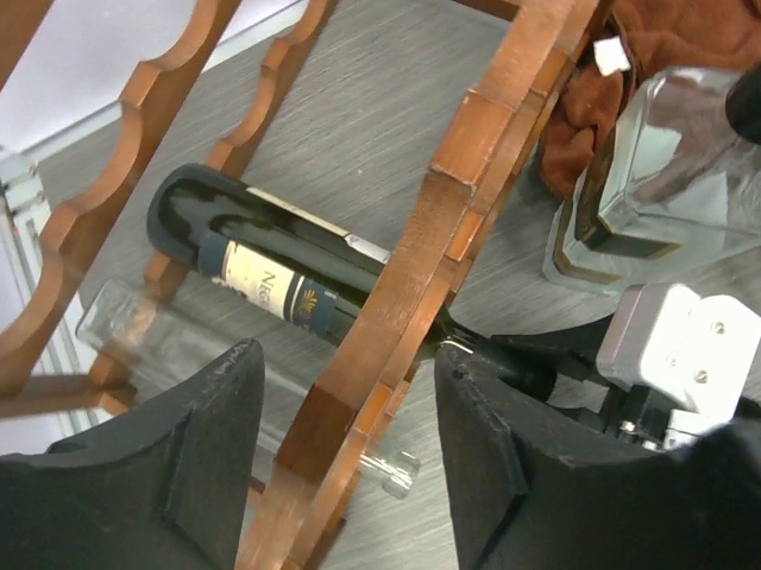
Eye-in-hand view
> In this photo, with respect to the wine rack seen at (360, 386), does the brown cloth seen at (721, 35) appear left or right?
right
> In the camera view, which way is the wine rack seen at (360, 386) from the wine bottle seen at (693, 184): left or right?
left
> If someone dragged the brown cloth seen at (721, 35) to the wine bottle seen at (693, 184), would that drag bring the object closer to the camera or farther from it?
closer
> From the brown cloth seen at (721, 35), is the wine bottle seen at (693, 184) down or up in the frame?
down
